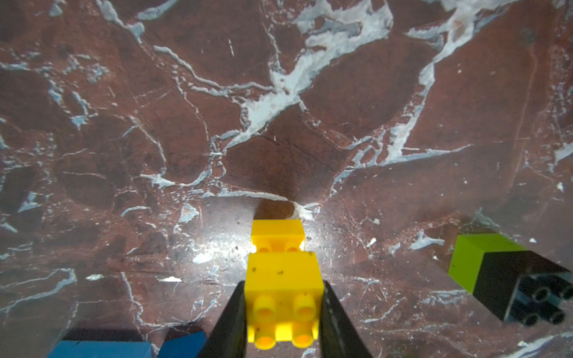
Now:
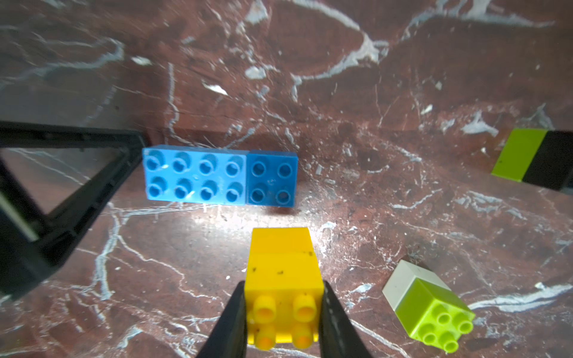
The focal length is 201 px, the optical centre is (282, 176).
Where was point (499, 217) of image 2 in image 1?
[466, 303]
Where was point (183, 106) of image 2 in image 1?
[145, 300]
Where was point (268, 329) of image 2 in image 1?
moved
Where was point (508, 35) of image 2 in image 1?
[430, 165]
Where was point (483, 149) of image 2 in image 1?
[434, 257]
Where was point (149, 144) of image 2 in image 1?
[124, 336]
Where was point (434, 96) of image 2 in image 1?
[375, 230]
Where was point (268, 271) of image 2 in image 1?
moved
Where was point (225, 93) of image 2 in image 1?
[179, 280]
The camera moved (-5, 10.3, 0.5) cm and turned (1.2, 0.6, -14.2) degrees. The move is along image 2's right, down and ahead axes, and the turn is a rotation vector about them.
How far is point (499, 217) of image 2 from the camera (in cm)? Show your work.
Same point in image 1: (466, 303)
Lens distortion: small, but non-square pixels can throw off triangulation
Depth ≈ 15.6 cm
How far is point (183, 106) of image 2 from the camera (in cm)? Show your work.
Same point in image 1: (145, 300)
Lens distortion: small, but non-square pixels can throw off triangulation
Depth ≈ 13.6 cm
